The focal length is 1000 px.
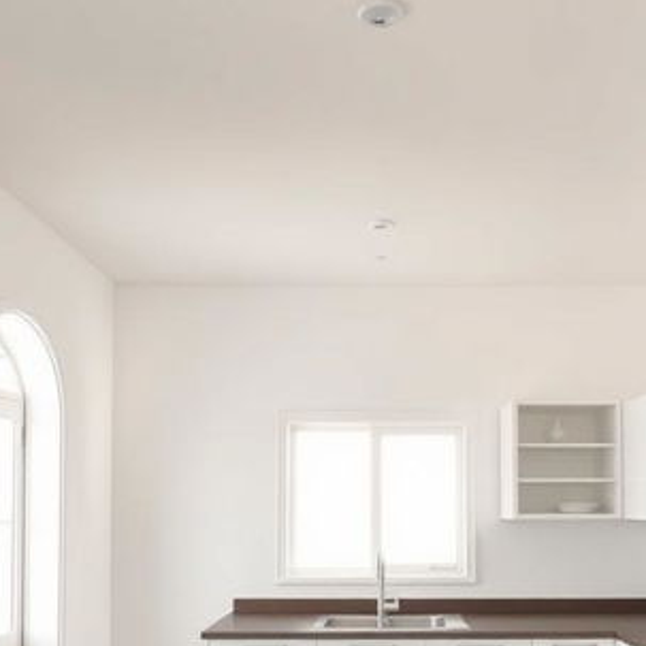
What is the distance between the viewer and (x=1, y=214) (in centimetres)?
438

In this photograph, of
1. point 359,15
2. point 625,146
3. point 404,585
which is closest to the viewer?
point 359,15

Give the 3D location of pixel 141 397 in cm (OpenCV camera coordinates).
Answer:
(-109, 46, 607)

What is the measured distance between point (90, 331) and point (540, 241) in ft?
8.24

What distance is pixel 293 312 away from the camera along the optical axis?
6.09 metres

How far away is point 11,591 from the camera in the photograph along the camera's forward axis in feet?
16.4

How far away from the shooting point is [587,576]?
18.7ft

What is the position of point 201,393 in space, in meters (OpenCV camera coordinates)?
(-0.73, 0.43, 6.04)

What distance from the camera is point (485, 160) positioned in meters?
3.97

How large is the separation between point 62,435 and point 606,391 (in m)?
3.13

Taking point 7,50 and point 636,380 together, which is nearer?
point 7,50

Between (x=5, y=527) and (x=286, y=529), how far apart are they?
1.63 metres

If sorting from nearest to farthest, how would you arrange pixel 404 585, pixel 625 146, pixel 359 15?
1. pixel 359 15
2. pixel 625 146
3. pixel 404 585

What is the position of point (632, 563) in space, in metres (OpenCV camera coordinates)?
(1.82, 1.42, 5.69)

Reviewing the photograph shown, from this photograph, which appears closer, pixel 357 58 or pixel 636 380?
pixel 357 58

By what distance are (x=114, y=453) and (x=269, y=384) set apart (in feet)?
3.34

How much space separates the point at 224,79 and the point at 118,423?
10.6 ft

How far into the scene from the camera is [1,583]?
4919 millimetres

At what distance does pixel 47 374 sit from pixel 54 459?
17.3 inches

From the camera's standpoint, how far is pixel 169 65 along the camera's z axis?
3170 mm

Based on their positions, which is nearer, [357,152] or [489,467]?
[357,152]

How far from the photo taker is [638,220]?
472 cm

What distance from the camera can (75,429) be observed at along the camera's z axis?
5.39 metres
